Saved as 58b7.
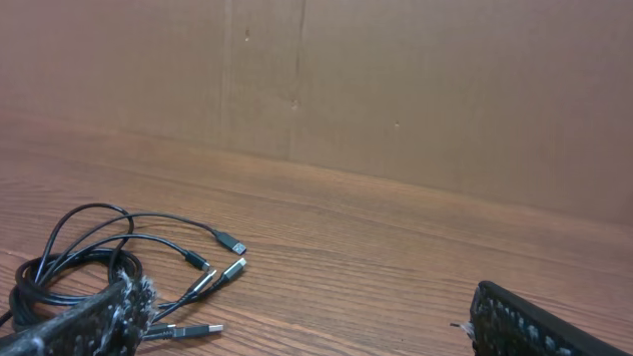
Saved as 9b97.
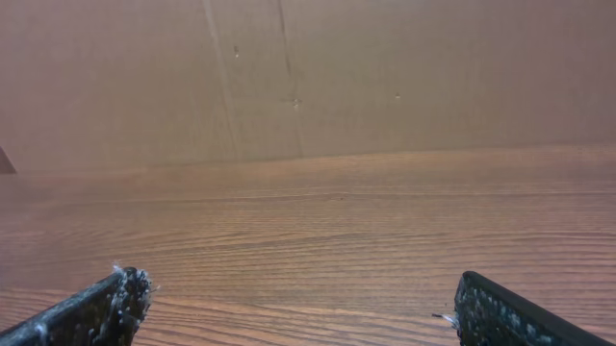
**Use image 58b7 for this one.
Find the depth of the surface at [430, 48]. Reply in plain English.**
The surface at [430, 48] lies at roughly 53.2 cm from the camera.

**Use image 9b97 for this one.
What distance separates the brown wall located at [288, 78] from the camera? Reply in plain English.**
The estimated depth of the brown wall located at [288, 78] from the camera is 59.6 cm.

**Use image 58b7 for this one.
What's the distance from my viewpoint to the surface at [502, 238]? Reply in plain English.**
The surface at [502, 238] is at a depth of 48.5 cm.

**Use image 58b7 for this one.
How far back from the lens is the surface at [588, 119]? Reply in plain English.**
From where the picture was taken, the surface at [588, 119] is about 52.4 cm away.

